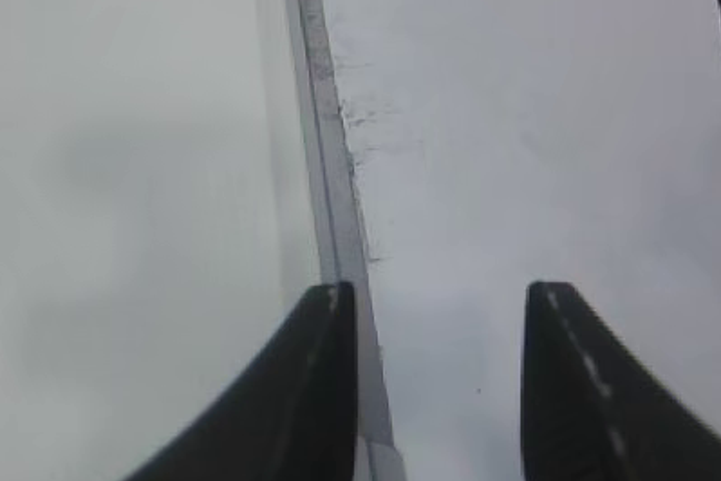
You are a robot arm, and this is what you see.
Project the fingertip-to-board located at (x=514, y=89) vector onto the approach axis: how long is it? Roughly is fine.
Approximately 27cm.
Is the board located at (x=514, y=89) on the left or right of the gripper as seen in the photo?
From what I can see, right.
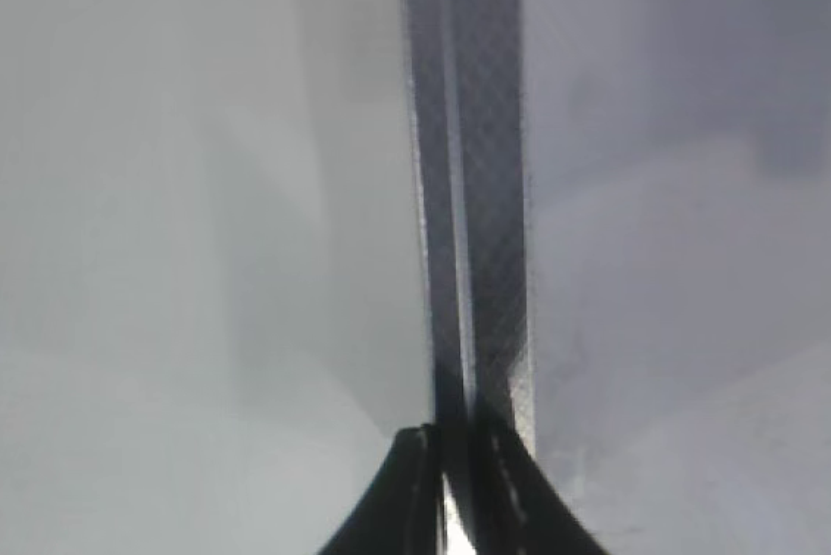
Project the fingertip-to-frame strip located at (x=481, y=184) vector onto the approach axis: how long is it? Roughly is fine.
Approximately 1cm.
